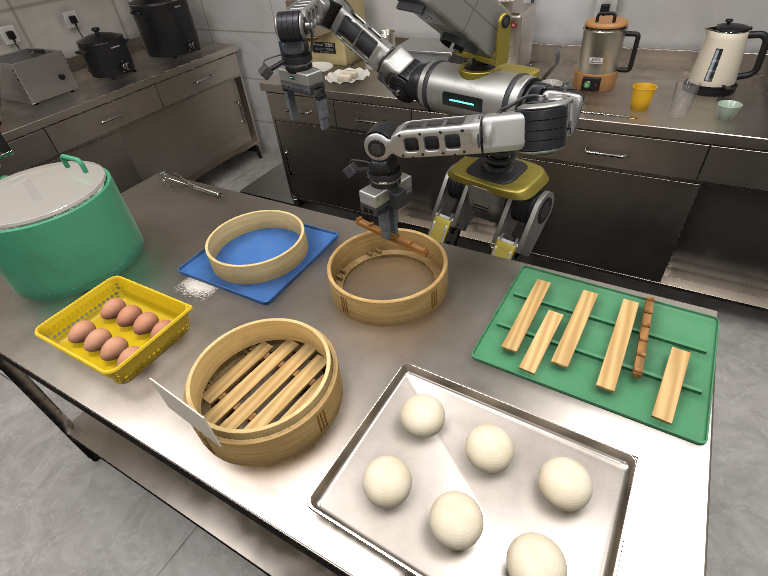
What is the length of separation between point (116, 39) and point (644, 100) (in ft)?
8.82

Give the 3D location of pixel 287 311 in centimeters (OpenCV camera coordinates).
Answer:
(-21.5, 5.2, 101.8)

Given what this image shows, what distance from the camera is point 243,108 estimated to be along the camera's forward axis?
3.34 m

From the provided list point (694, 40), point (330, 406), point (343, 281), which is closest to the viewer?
point (330, 406)

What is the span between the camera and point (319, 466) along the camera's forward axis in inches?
28.93

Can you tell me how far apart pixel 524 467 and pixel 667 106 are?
161.1 centimetres

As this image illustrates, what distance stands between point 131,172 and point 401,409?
8.484ft

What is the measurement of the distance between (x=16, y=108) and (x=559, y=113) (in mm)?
2776

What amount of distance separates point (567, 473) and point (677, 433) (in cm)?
21.7

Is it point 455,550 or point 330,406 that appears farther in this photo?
point 330,406

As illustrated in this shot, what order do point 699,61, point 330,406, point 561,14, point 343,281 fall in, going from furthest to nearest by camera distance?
1. point 561,14
2. point 699,61
3. point 343,281
4. point 330,406

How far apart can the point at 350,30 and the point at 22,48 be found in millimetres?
2474

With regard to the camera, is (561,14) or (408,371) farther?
(561,14)

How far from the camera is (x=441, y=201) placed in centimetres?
152.4

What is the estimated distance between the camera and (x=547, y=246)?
211.1 centimetres

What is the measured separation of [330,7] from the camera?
1.21 meters

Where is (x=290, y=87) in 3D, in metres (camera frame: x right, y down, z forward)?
(-0.226, -0.484, 1.102)

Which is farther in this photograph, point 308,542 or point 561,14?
point 561,14

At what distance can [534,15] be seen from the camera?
6.696 ft

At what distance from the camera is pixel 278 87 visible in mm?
2292

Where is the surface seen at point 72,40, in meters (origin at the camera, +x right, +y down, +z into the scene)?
(-1.905, -1.514, 2.792)

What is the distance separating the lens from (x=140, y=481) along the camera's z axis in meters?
1.39

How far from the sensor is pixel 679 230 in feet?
5.83
